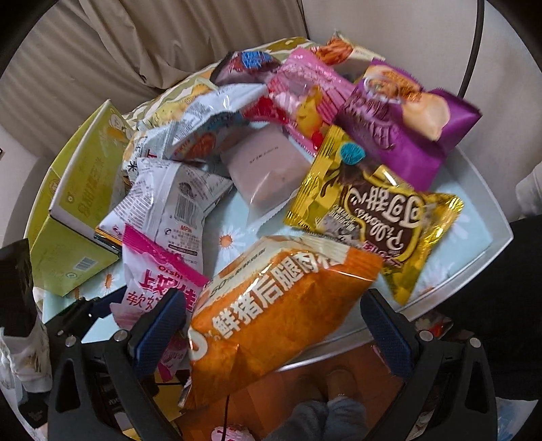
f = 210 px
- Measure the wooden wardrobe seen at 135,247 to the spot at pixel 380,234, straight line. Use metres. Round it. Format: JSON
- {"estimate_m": null}
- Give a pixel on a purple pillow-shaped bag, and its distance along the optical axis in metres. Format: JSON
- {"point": [407, 126], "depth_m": 0.11}
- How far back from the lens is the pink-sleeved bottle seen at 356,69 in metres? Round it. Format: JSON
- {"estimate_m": null}
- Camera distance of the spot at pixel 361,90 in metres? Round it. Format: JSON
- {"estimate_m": 0.12}
